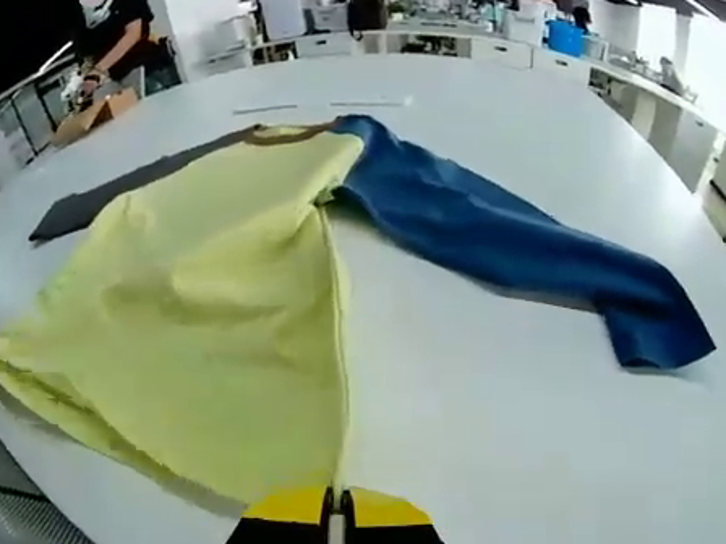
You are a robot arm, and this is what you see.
Query: Is the spot at (289, 475) less than 25 cm out from the lens? (Y/N)
Result: Y
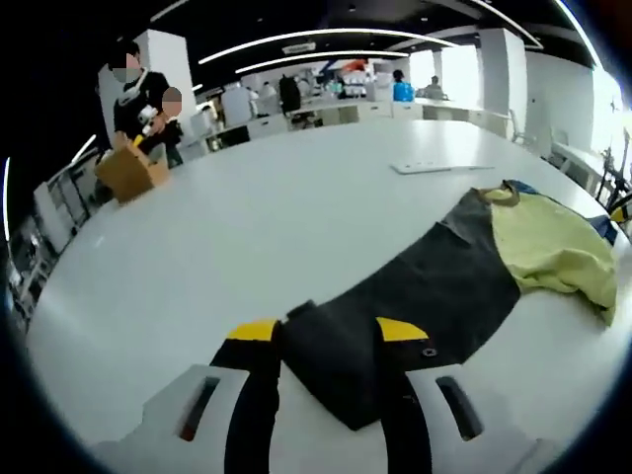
Query: Is the spot at (476, 232) less than 10 cm out from the lens? (Y/N)
Result: N
